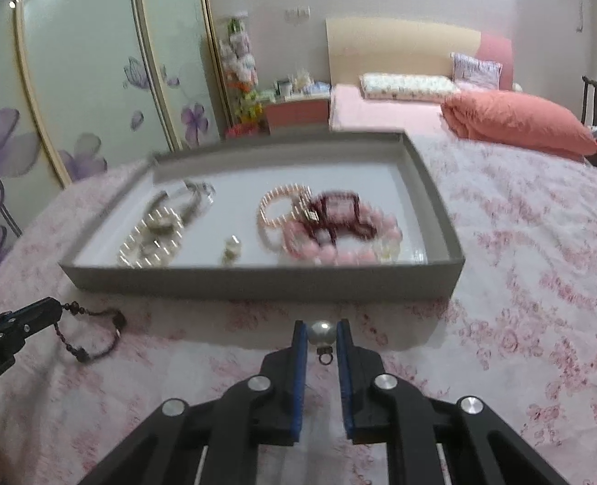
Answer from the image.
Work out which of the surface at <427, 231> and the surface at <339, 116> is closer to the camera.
surface at <427, 231>
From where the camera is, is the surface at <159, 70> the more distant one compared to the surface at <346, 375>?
yes
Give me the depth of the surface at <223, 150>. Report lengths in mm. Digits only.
331
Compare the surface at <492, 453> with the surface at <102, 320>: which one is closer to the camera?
surface at <492, 453>
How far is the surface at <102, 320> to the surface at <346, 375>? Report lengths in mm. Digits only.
205
